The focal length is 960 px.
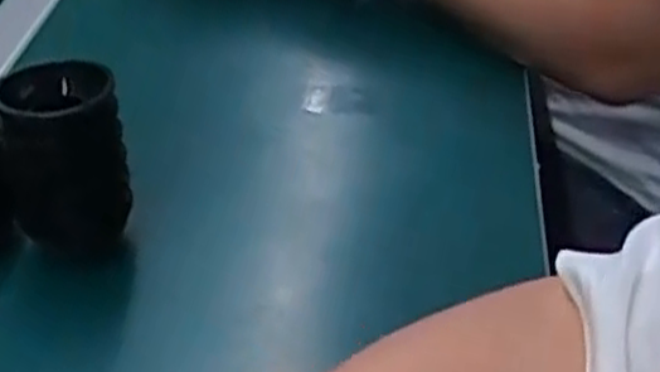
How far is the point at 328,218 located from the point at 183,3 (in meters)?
0.32

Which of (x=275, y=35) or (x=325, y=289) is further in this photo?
(x=325, y=289)

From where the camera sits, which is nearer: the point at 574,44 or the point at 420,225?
the point at 574,44

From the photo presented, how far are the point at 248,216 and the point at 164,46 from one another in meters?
0.26

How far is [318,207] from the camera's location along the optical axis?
108.2cm

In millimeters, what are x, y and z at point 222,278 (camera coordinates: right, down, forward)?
(-137, 117, 1224)

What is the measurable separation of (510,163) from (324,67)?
0.630 feet

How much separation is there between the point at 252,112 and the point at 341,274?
29.6cm

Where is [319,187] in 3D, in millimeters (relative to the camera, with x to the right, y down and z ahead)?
(-12, 1, 1057)

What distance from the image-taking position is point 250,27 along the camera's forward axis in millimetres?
857

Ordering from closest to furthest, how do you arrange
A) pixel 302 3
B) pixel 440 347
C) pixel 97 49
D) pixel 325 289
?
pixel 440 347 → pixel 302 3 → pixel 97 49 → pixel 325 289

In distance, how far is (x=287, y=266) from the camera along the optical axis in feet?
3.89

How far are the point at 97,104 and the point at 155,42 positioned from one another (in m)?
0.48

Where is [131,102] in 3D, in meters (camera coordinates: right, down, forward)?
(-0.214, -0.090, 1.037)

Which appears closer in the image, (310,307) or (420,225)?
(420,225)

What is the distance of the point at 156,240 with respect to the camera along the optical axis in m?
1.19

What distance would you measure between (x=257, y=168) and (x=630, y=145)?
1.357ft

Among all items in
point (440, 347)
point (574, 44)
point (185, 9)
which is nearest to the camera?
point (440, 347)

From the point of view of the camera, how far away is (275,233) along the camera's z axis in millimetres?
1142

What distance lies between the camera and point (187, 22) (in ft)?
2.96

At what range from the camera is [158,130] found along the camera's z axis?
1056 mm

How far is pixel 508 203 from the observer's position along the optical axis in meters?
0.96

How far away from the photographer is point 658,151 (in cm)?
78.1
